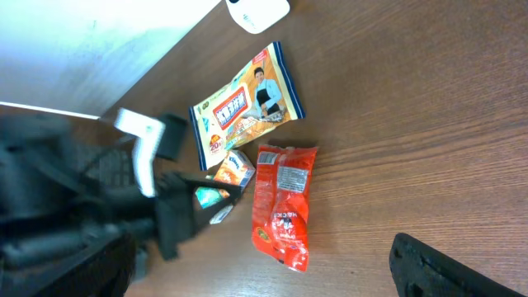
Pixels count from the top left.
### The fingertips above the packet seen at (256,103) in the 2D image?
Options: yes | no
no

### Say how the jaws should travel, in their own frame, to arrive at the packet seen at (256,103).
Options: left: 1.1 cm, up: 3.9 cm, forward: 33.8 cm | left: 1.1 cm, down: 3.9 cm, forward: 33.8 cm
left: 1.1 cm, down: 3.9 cm, forward: 33.8 cm

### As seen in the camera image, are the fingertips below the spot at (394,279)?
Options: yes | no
no

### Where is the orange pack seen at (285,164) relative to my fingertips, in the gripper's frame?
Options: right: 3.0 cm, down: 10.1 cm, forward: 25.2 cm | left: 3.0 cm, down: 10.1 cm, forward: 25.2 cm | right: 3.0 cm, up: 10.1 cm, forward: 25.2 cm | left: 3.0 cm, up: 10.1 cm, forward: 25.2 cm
right: 3.0 cm, down: 10.1 cm, forward: 25.2 cm

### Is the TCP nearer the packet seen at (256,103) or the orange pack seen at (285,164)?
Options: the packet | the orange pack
the orange pack

